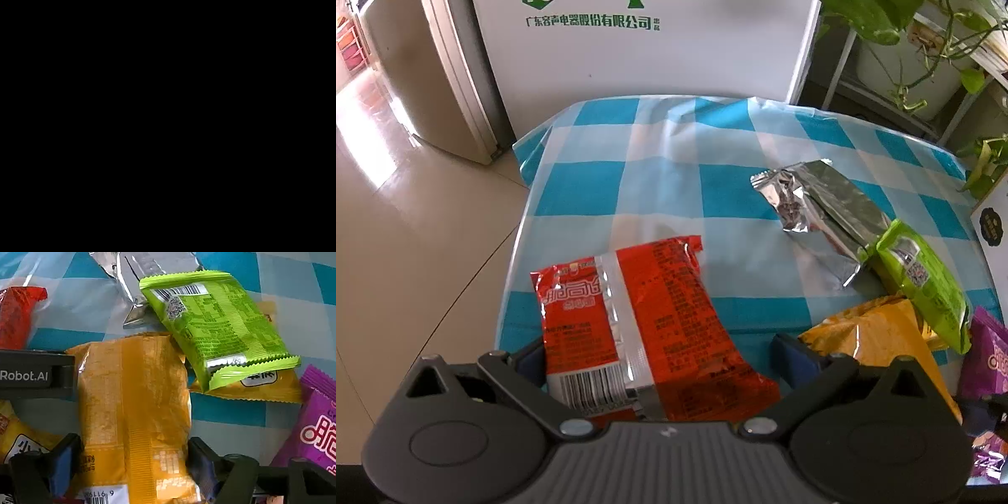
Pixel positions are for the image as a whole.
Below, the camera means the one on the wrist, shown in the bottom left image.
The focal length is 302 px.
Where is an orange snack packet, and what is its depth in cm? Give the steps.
Location: (135, 413)
Edge pixels: (81, 433), (190, 427)
Size in the image = √((190 - 81)² + (433 - 427)²) = 109 px
Physical size ≈ 4.7 cm
Depth = focal length · physical size / size in the image = 302 · 4.7 / 109 = 13.0 cm
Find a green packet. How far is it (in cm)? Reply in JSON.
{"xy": [212, 320], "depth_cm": 15.5}
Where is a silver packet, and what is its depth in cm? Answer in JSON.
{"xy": [147, 264], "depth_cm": 20.3}
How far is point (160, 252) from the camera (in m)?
0.209
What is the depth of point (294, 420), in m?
0.162
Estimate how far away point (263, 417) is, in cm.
16.6
